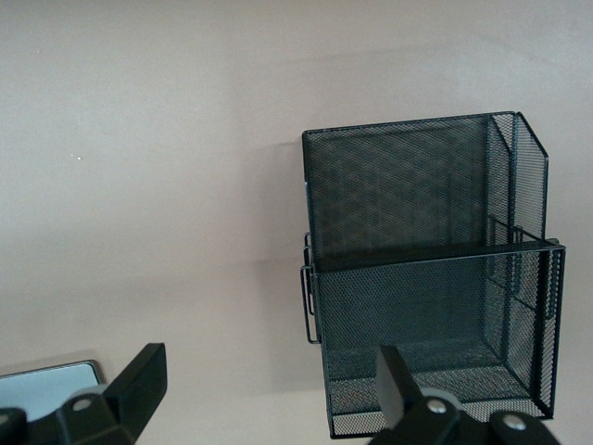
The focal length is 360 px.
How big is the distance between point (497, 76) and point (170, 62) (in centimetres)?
41.3

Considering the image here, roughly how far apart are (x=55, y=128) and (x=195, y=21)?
0.753 feet

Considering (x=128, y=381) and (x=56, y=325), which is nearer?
(x=128, y=381)

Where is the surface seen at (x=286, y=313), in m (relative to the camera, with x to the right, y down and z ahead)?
(-0.017, 0.131, 0.522)

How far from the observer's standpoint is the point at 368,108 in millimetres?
459

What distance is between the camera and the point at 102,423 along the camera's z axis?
9.8 cm

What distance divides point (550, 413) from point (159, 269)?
50.7 centimetres

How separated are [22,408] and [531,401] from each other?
0.713 m

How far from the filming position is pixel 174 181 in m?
0.479

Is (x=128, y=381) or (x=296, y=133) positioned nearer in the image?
(x=128, y=381)

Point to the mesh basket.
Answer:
[425, 279]

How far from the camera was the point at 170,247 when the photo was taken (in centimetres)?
49.9

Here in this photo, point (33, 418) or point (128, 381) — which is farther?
point (33, 418)

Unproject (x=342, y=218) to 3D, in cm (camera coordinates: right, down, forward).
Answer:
(5.9, -0.8, 48.8)

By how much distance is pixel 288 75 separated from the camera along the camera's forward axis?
45.0 centimetres

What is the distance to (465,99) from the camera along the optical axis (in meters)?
0.457

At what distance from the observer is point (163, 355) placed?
149mm

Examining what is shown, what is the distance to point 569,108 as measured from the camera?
459mm
